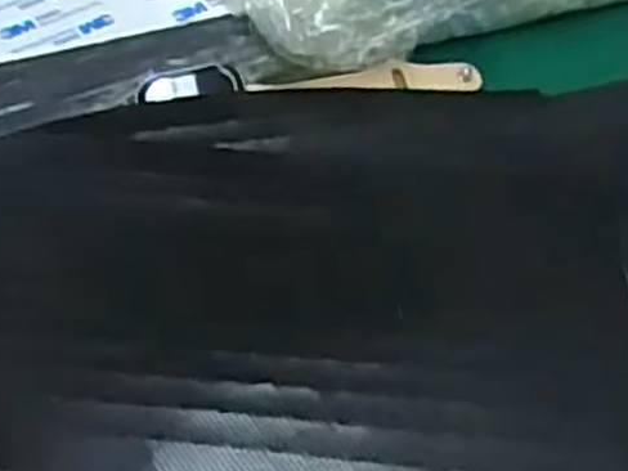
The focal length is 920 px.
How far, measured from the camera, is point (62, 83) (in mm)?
331

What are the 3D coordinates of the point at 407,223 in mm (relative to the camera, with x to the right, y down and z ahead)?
(33, -4, 324)

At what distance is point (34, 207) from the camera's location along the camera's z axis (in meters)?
0.314

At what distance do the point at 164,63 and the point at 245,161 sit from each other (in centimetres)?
5.2

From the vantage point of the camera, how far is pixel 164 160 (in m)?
0.319

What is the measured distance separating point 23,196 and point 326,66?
114mm

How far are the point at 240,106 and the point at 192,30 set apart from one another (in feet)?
0.108

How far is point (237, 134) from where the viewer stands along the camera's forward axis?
0.325 metres

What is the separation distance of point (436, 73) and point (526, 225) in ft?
0.231

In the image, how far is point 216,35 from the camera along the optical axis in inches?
13.20

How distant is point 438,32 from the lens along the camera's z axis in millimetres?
363

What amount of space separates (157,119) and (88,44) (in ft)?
0.119

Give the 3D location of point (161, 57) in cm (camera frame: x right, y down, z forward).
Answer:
(-5.6, -6.6, 33.6)

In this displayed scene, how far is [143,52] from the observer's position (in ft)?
1.094

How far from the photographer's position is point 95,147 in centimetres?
31.8

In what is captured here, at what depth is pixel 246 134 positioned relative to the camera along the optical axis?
0.325m

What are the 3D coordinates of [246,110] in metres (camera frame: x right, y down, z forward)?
(-0.025, -0.046, 0.334)

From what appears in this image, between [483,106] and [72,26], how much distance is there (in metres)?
0.155
